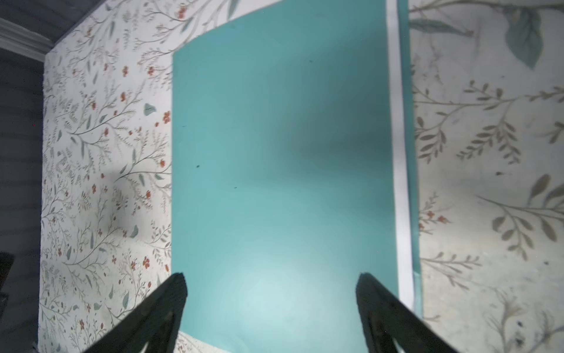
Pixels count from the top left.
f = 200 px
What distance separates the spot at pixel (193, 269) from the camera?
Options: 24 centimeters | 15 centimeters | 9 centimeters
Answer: 24 centimeters
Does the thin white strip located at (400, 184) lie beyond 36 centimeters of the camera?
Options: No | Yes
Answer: No
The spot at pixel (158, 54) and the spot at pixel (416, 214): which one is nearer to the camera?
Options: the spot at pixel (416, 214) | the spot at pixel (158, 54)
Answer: the spot at pixel (416, 214)
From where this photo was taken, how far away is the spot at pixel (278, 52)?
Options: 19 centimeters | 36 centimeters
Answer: 19 centimeters
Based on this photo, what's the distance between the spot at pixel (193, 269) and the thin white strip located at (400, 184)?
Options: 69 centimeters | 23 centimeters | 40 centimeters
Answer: 23 centimeters
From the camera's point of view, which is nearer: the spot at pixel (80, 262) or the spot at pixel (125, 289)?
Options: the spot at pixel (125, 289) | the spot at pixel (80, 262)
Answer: the spot at pixel (125, 289)
